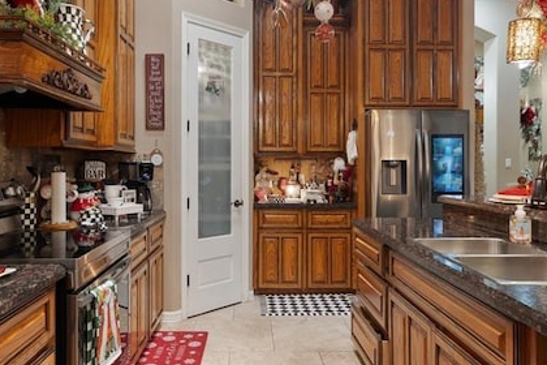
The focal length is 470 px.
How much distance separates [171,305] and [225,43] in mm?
2378

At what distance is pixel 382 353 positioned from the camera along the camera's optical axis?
260 cm

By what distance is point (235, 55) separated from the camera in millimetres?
4345

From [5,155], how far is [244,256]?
8.02ft

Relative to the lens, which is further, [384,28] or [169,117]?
[384,28]

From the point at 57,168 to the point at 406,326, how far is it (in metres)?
2.14

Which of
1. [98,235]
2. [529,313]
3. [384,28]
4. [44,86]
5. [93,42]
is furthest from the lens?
[384,28]

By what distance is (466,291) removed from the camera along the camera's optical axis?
1610 mm

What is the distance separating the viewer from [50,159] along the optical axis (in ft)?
10.3

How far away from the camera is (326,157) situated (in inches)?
207

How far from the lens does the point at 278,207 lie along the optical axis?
4704mm

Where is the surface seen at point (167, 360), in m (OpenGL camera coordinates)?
(-0.72, -1.20, -3.16)

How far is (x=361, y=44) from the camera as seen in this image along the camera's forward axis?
458 centimetres

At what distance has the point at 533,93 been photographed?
759 cm

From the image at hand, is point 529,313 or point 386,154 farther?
point 386,154

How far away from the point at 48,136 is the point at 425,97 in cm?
351

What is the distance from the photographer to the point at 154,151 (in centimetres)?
386

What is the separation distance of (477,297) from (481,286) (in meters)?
0.08

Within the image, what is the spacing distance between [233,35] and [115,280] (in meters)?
2.78

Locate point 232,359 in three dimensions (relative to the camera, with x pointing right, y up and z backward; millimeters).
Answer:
(-282, -1195, -3194)

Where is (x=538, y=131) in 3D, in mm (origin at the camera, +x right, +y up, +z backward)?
(3972, 780, -7143)

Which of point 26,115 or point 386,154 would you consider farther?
point 386,154

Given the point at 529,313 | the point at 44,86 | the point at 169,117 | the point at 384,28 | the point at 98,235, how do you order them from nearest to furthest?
the point at 529,313 < the point at 44,86 < the point at 98,235 < the point at 169,117 < the point at 384,28
